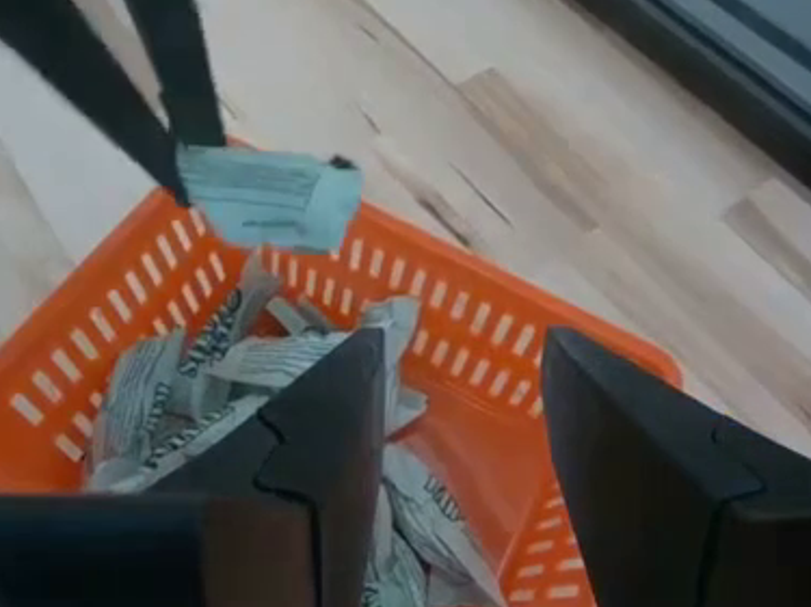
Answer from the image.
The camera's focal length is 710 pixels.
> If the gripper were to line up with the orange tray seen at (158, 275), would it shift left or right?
left
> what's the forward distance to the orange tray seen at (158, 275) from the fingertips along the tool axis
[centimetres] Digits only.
9.4
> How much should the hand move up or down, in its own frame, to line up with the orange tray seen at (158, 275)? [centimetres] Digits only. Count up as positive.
-2.8
